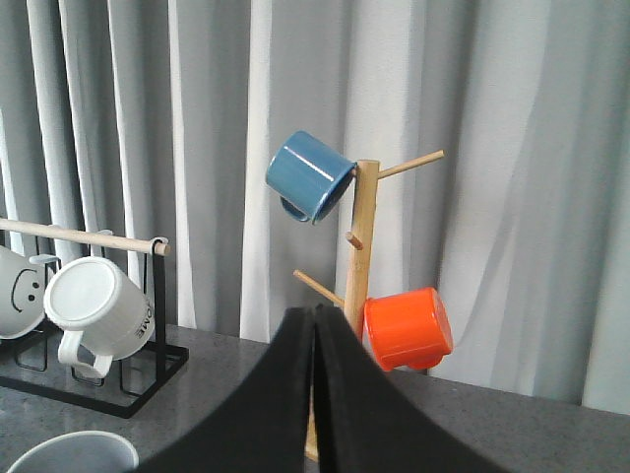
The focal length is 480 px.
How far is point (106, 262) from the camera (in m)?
0.504
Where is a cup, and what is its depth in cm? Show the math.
Location: (309, 174)
Edge pixels: (273, 156), (337, 199)
Apparent size = √((337 - 273)² + (199 - 156)²) = 77 px
Real size ≈ 7.6 cm
Depth = focal length × real size / apparent size = 480 × 7.6 / 77 = 47.4 cm
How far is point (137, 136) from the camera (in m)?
0.677
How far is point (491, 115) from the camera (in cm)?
53.5
